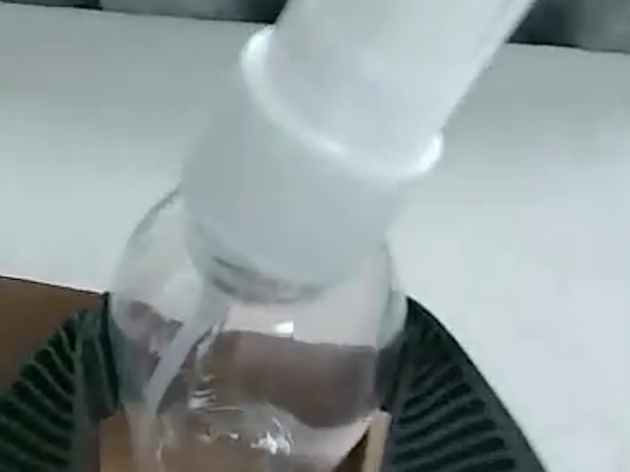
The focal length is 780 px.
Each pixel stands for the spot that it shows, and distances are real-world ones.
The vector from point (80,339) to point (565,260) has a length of 8 in.
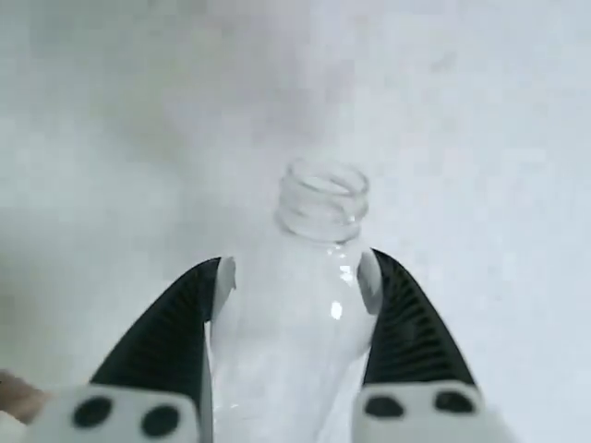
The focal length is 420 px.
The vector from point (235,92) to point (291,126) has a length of 1 in.
